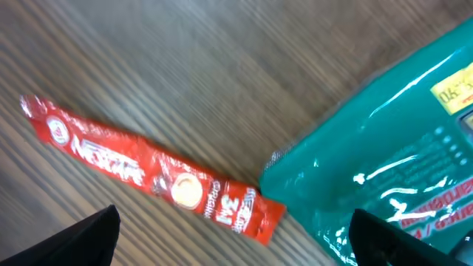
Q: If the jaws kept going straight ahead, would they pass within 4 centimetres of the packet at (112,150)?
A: Nope
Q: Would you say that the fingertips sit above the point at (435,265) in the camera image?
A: Yep.
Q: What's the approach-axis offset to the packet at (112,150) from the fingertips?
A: Close to 1.9 inches.
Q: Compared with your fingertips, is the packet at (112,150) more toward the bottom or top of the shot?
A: The packet at (112,150) is nearer the top of the shot than the fingertips.
